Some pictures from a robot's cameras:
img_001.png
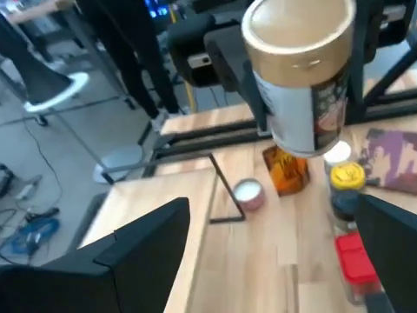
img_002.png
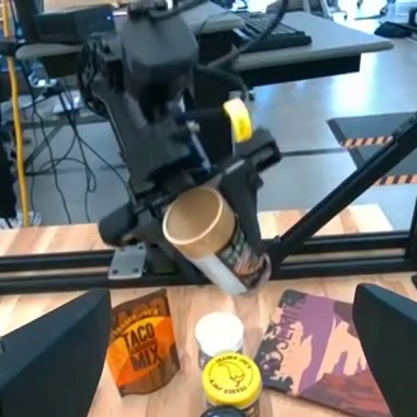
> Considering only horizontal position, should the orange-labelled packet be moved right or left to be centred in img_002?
Right
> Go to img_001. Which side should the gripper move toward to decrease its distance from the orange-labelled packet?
Right
